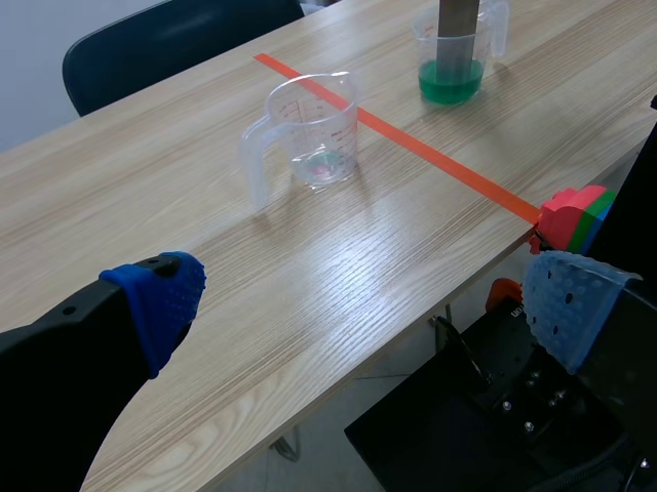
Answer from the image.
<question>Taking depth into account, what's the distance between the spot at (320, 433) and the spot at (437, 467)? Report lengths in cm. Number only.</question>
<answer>58.1</answer>
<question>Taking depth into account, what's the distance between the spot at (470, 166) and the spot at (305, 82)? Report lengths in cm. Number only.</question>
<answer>19.2</answer>
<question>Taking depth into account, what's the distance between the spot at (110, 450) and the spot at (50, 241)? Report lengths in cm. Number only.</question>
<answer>26.6</answer>
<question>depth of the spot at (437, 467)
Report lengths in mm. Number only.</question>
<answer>446</answer>
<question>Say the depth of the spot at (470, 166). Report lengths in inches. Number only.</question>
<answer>16.5</answer>
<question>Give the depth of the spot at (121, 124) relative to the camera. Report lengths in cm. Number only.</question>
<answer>58.5</answer>
